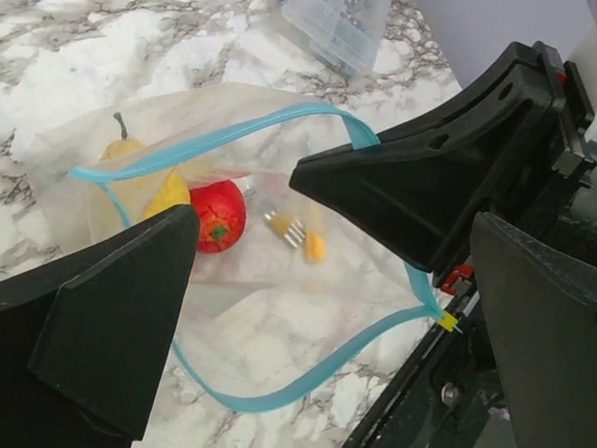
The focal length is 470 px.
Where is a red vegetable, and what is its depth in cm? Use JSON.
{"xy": [219, 201], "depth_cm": 39.9}
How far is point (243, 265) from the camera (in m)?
0.471
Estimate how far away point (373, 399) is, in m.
0.527
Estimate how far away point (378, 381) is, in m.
0.536
